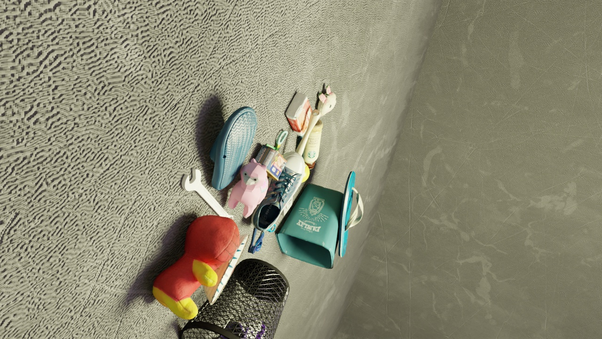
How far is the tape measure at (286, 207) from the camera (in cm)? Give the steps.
Opposite edges: (293, 198), (282, 214)
True size across the view ~ 6.3 cm
Size in pixels = sqrt((293 - 282)**2 + (214 - 198)**2) = 19 px
Focal length ~ 430 px
Distance = focal length * true size / size in pixels = 430 * 6.3 / 19 = 142.6 cm
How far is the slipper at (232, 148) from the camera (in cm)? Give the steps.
Opposite edges: (252, 108), (211, 186)
True size across the view ~ 17.9 cm
Size in pixels = sqrt((252 - 211)**2 + (186 - 108)**2) = 88 px
Distance = focal length * true size / size in pixels = 430 * 17.9 / 88 = 87.5 cm
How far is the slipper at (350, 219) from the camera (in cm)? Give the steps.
Opposite edges: (354, 171), (341, 256)
True size across the view ~ 28.8 cm
Size in pixels = sqrt((354 - 341)**2 + (256 - 171)**2) = 86 px
Distance = focal length * true size / size in pixels = 430 * 28.8 / 86 = 144.0 cm
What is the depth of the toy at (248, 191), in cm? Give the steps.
Opposite edges: (265, 165), (243, 216)
True size across the view ~ 12.6 cm
Size in pixels = sqrt((265 - 243)**2 + (216 - 165)**2) = 56 px
Distance = focal length * true size / size in pixels = 430 * 12.6 / 56 = 96.8 cm
